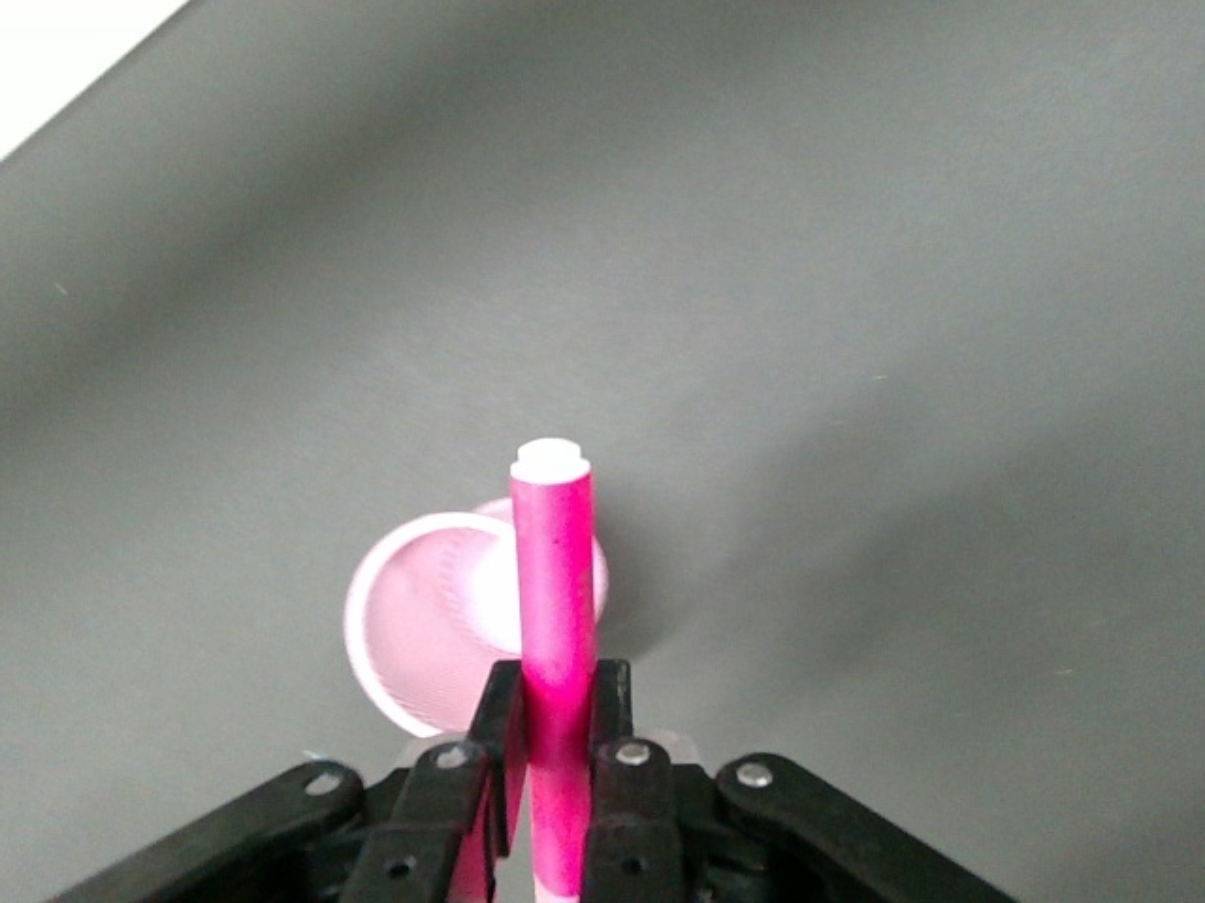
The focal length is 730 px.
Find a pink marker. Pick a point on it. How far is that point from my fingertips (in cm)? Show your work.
Where the fingertips would meet: at (562, 735), depth: about 16.4 cm
Pink marker: at (558, 602), depth: about 13.9 cm
Forward = object depth - fingertip depth = 13.9 - 16.4 = -2.5 cm
Right of the fingertips: about 0.1 cm
Down from the fingertips: about -3.5 cm
Total distance = sqrt(forward^2 + right^2 + down^2) = sqrt((-2.5)^2 + 0.1^2 + (-3.5)^2) = 4.3 cm
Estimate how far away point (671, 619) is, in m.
0.354
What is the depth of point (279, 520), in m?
0.373
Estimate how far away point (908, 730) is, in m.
0.345
